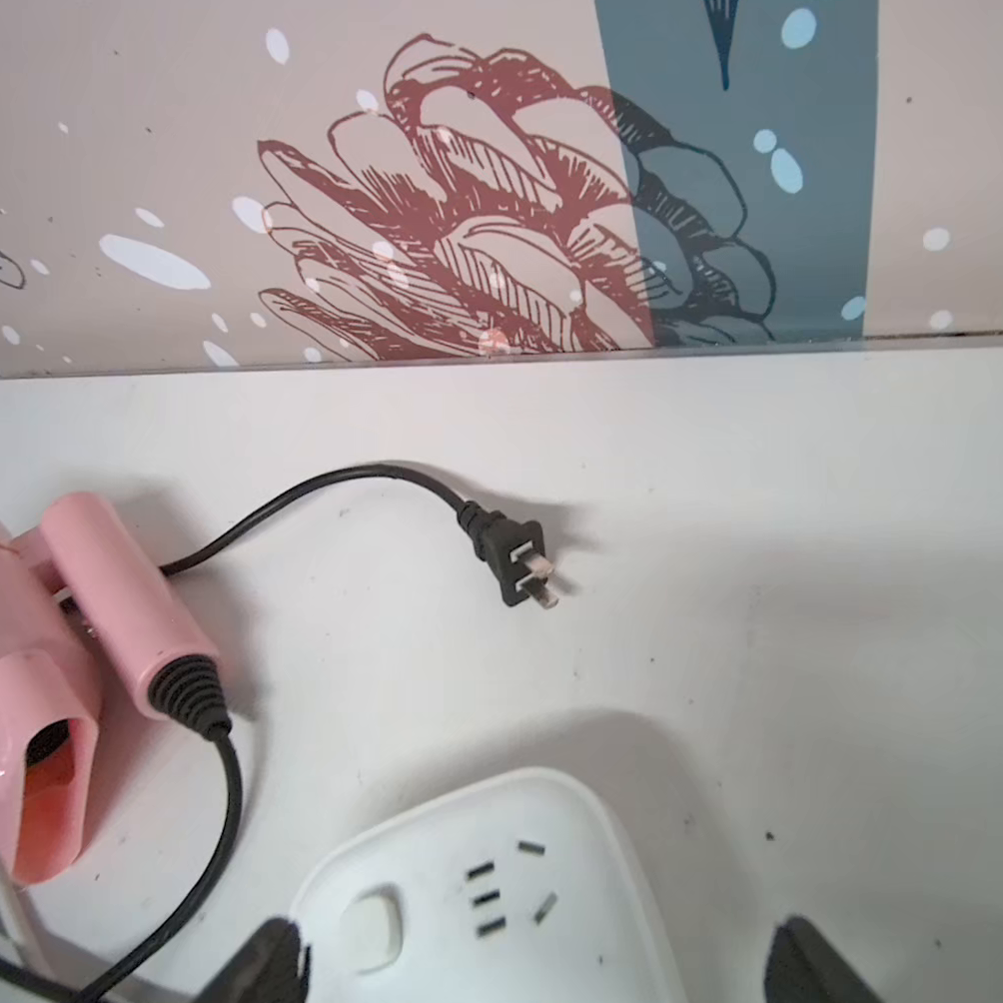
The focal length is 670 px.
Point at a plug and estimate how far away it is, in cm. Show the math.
Location: (509, 544)
Opposite edges: (492, 511), (545, 608)
Apparent size = sqrt((545 - 492)^2 + (608 - 511)^2) = 111 px
Real size: about 3.7 cm
Distance = focal length * real size / apparent size = 670 * 3.7 / 111 = 22.3 cm
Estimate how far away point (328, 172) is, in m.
0.30
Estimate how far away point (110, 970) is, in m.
0.22
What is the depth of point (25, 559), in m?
0.29
